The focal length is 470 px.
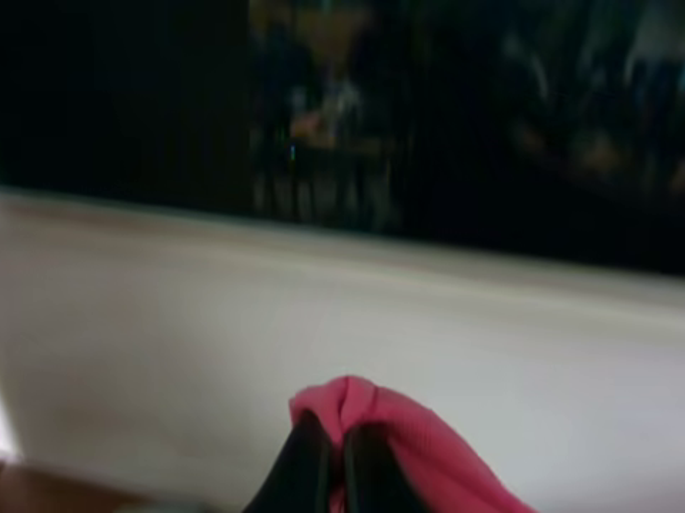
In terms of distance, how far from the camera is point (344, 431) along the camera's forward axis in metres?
0.078

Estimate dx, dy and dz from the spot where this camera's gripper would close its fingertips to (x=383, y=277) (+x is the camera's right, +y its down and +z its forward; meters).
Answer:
(0.037, -0.016, 0.314)

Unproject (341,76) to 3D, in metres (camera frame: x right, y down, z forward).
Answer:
(-0.001, -0.253, 0.649)

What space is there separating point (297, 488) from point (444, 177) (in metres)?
0.637

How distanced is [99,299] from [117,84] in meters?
0.256

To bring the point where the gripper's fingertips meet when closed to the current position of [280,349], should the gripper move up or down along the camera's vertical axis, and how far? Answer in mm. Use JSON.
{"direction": "down", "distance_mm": 59}

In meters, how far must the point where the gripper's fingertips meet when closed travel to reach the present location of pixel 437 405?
0.383

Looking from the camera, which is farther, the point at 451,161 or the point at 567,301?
the point at 451,161

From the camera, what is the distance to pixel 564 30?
0.587 meters

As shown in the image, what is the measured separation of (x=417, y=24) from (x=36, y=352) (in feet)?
2.059

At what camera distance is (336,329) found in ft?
1.436

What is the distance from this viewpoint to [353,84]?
651 millimetres

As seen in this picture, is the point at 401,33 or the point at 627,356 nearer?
the point at 627,356

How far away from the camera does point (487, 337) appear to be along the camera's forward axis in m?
0.407

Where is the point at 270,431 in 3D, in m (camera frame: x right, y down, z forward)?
(-0.080, 0.194, 0.514)

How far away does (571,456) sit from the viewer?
0.442m

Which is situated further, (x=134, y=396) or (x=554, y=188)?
(x=554, y=188)

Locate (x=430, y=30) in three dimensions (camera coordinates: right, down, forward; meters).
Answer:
(0.116, -0.300, 0.611)

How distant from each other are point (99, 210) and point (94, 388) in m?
0.219

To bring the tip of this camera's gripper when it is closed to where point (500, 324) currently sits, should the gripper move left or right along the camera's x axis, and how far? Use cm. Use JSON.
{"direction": "right", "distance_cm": 13.7}

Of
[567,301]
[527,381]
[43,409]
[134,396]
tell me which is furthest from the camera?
[43,409]

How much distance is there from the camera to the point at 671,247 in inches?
21.71

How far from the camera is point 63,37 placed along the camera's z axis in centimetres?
53.3

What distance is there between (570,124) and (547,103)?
1.69 inches

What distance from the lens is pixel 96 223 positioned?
466 mm

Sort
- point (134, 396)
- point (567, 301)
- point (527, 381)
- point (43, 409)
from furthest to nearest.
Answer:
point (43, 409), point (134, 396), point (527, 381), point (567, 301)

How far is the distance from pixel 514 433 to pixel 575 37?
0.491 m
